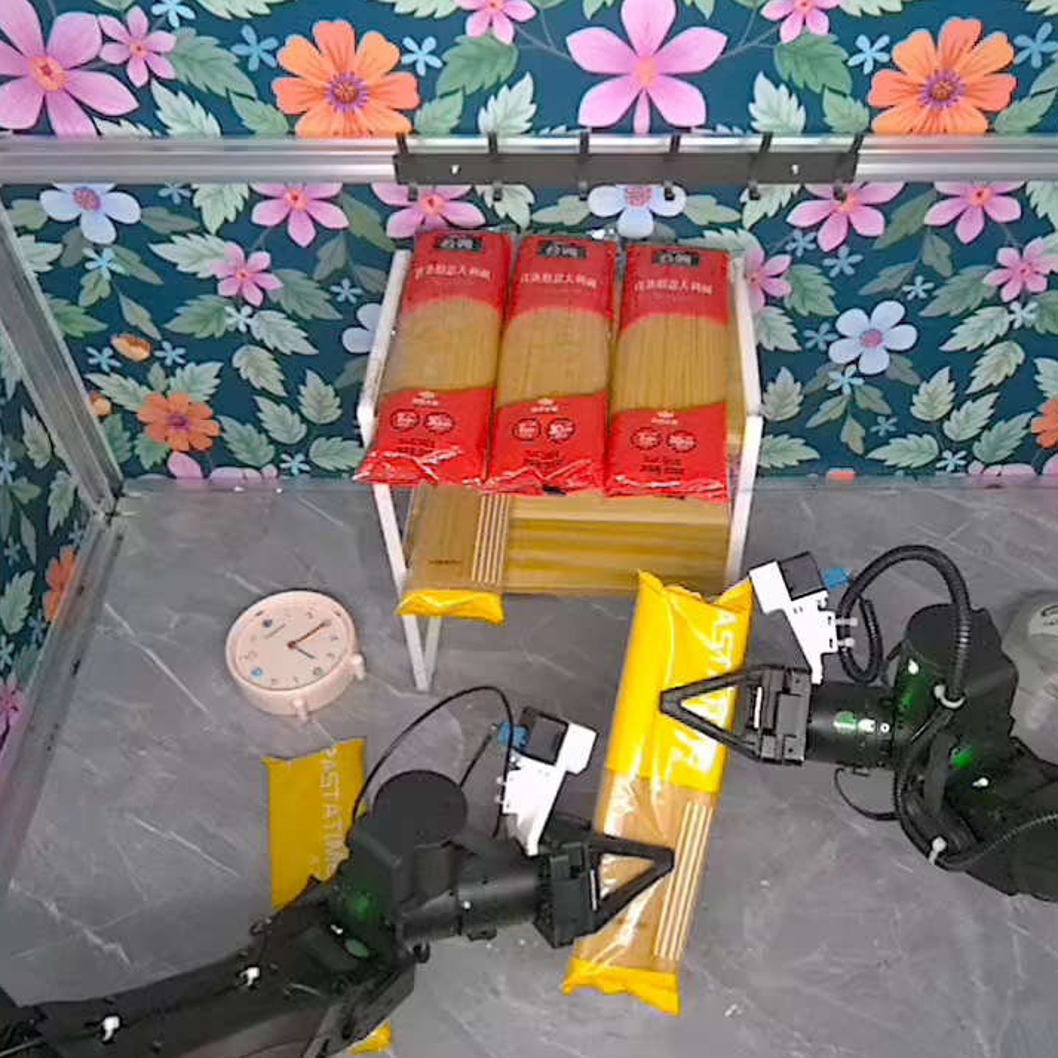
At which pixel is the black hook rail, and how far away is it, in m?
(494, 168), 0.936 m
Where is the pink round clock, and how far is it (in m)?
(294, 649), 1.058 m
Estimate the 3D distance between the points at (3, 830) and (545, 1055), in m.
0.55
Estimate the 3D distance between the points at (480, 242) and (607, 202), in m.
0.17
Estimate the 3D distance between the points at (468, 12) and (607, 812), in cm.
63.2
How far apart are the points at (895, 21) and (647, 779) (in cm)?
63.4
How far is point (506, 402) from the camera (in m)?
0.80
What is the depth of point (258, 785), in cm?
99.6
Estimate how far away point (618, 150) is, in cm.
95.9
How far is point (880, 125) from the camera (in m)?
0.94
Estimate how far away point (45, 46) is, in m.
0.89
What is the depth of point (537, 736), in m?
0.72
